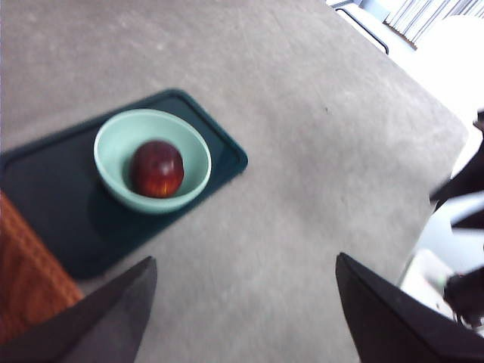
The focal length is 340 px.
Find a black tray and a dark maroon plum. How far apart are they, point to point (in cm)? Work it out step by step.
Black tray: at (45, 205), depth ~ 34.9 cm
Dark maroon plum: at (157, 169), depth ~ 36.0 cm
Difference across the image ~ 11.6 cm
Depth difference = 36.0 - 34.9 = 1.1 cm
Total distance = sqrt(difference across the image**2 + depth difference**2) = sqrt(11.6**2 + 1.1**2) = 11.7 cm
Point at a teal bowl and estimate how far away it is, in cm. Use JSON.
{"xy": [119, 139], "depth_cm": 39.2}
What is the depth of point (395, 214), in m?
0.55
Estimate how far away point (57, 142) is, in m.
0.39
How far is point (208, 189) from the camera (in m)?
0.44
